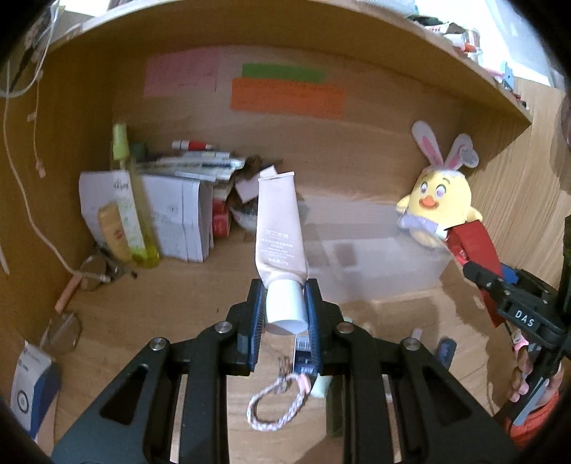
> need width of the pink cream tube at (280,255)
Measure in millimetres.
30
